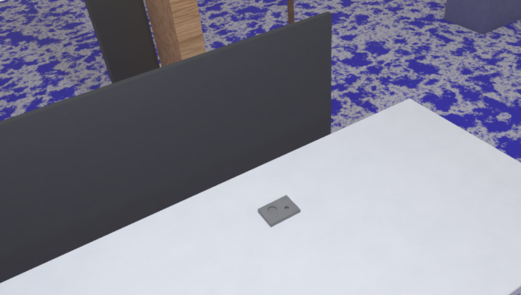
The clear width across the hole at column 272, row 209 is 1.9 cm.
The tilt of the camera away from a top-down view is 52 deg.
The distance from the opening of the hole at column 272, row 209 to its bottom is 0.4 cm.
